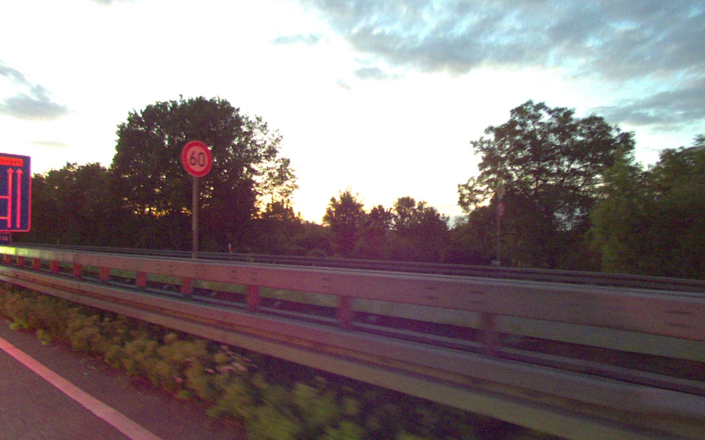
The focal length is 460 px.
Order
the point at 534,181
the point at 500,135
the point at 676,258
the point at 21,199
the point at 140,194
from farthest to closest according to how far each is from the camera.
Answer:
the point at 140,194 > the point at 500,135 > the point at 534,181 > the point at 21,199 > the point at 676,258

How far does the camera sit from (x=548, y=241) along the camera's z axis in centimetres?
3234

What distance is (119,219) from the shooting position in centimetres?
4293

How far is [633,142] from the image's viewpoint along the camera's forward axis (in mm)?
28873

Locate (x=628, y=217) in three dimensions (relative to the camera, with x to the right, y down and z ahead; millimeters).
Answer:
(10001, -97, 16489)

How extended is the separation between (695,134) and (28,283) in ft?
65.8

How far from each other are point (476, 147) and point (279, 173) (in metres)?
14.8

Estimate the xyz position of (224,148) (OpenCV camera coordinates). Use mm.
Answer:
(-9801, -5345, 34920)

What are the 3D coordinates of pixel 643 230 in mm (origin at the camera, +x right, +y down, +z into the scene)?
(10264, 362, 16032)

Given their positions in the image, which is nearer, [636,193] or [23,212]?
[636,193]

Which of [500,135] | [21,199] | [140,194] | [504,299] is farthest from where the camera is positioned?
[140,194]

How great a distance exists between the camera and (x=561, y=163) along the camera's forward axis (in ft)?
105

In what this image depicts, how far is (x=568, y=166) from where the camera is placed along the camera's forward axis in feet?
106

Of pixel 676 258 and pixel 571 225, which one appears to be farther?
pixel 571 225

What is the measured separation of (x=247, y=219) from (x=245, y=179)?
13.4 ft

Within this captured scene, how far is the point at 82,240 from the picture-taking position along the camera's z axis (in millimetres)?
49449

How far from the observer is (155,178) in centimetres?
3380

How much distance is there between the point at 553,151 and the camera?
3069cm

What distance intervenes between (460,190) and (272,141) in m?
14.4

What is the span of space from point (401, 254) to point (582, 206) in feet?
42.8

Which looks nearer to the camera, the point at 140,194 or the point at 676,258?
the point at 676,258

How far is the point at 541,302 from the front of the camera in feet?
38.4

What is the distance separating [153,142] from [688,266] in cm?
3472
